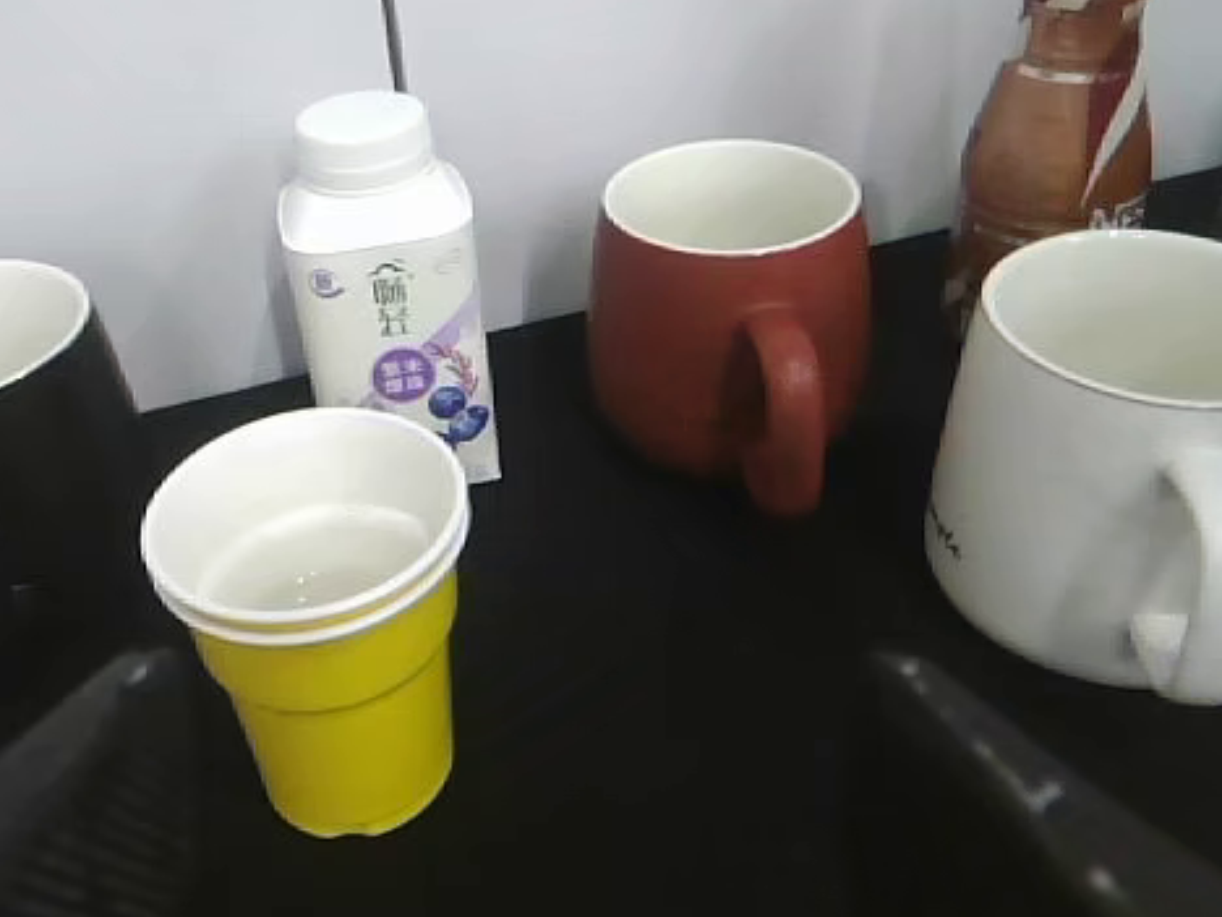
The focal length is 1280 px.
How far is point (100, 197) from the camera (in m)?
0.413
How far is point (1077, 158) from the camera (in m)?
0.390
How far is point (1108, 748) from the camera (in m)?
0.301
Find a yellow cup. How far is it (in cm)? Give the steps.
Position in the image: (304, 539)
Edges: (251, 424), (445, 780)
Span in pixels = sqrt((445 - 251)**2 + (780 - 424)**2) = 405 px
True span ~ 9.7 cm
Depth = focal length * true span / span in pixels = 1280 * 9.7 / 405 = 30.7 cm
